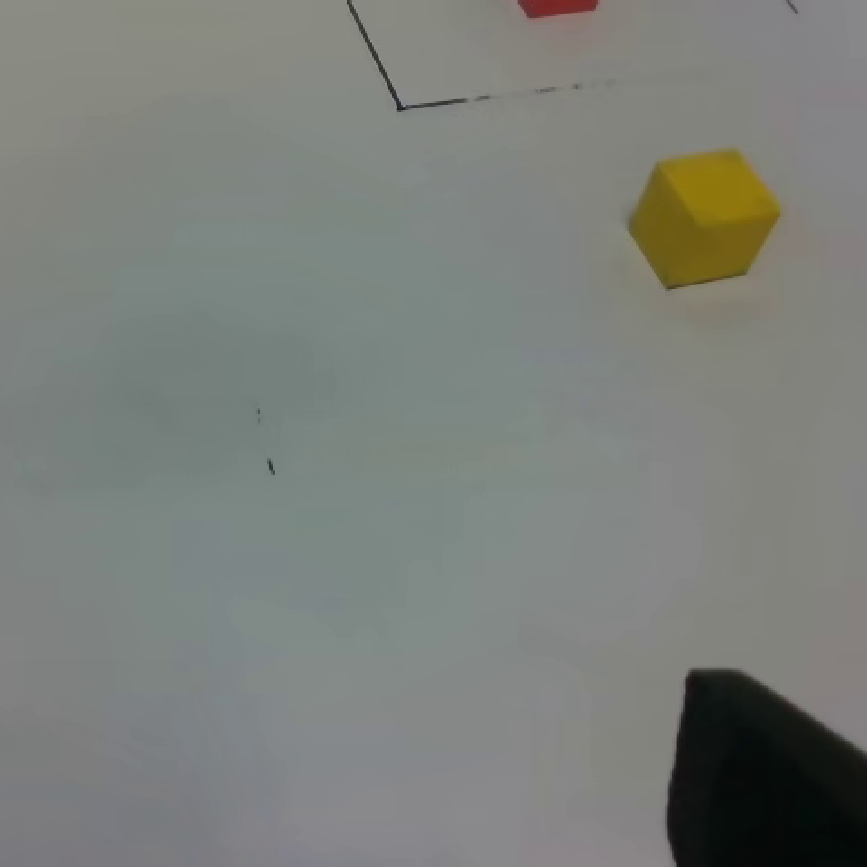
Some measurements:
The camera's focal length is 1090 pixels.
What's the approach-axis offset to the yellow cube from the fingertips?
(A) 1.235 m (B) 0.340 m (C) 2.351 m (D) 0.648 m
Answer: (B)
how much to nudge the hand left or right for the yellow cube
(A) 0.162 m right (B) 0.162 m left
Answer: (A)
